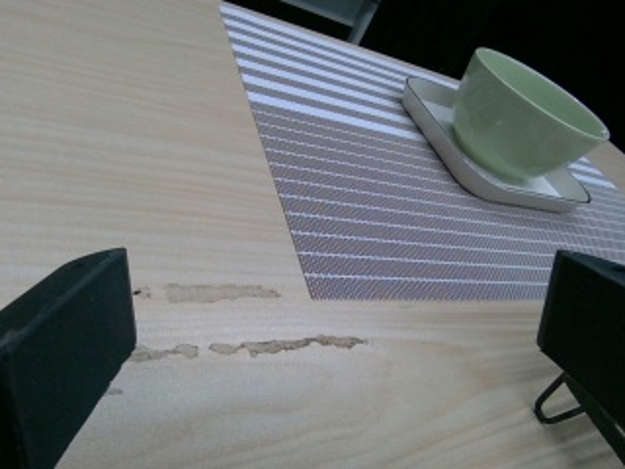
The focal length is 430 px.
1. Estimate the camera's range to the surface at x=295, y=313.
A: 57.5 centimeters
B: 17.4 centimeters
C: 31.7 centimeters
B
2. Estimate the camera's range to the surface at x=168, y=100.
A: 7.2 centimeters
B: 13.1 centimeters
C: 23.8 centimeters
C
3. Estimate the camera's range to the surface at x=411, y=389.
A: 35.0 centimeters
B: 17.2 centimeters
B
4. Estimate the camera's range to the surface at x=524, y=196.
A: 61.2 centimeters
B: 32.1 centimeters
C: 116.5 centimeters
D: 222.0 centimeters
B
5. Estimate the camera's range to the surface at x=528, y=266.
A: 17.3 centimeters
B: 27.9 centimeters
B
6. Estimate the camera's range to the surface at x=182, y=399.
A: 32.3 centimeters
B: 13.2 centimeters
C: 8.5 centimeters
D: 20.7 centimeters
B
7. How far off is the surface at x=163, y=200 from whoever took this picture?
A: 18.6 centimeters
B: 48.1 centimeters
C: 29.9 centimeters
A
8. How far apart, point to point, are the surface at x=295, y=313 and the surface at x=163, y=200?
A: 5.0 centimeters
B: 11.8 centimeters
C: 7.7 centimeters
C
